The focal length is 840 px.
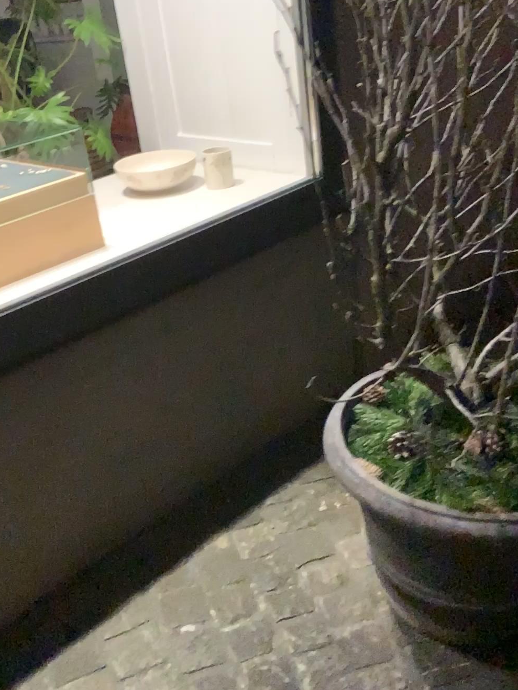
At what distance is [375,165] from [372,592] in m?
0.90

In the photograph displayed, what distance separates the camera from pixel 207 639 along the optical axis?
173 centimetres

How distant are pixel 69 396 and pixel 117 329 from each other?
175 mm

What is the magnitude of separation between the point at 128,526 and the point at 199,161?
3.49ft

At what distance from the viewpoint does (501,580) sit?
157cm

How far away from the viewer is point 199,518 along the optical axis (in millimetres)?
2060

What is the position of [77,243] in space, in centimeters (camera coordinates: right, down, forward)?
(-42, -23, 192)

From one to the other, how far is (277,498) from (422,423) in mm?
606

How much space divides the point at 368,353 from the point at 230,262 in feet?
1.81

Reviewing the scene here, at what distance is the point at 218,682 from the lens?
1633 millimetres

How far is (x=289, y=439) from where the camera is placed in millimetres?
2350

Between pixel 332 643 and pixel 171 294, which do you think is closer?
pixel 332 643

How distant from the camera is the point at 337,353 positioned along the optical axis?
2.44 m

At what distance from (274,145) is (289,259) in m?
0.41

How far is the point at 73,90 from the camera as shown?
9.56ft

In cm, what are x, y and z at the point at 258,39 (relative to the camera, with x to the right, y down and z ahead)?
(0, -85, 230)

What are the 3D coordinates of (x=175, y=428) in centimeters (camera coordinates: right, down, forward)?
(-20, 20, 202)

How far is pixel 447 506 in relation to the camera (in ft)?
4.76

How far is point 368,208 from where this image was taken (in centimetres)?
164
